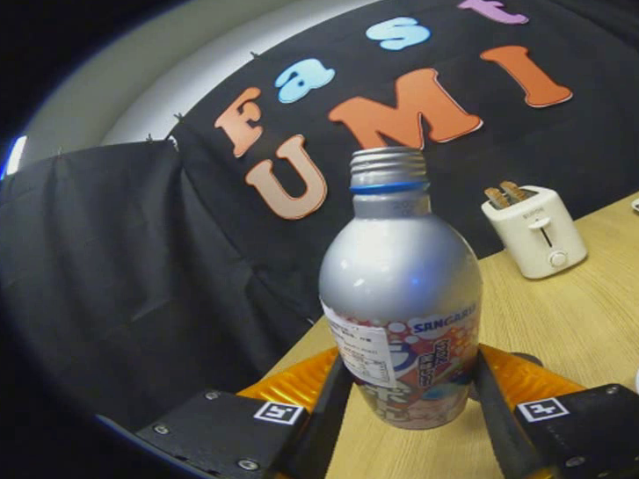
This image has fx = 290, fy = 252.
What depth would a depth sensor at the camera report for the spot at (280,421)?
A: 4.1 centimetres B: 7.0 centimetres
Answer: B
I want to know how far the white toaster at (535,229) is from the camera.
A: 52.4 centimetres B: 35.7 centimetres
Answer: B
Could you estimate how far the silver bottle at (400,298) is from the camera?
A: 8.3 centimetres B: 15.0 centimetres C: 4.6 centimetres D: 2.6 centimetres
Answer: A
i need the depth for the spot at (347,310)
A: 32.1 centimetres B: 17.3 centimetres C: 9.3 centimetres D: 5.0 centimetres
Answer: C
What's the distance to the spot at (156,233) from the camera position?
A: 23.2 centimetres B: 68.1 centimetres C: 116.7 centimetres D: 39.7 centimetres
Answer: C
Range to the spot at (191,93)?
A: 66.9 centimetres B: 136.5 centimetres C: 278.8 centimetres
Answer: B
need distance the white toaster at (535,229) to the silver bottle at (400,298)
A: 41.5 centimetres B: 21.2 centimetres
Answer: A
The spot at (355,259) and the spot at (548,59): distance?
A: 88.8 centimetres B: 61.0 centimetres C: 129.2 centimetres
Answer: A
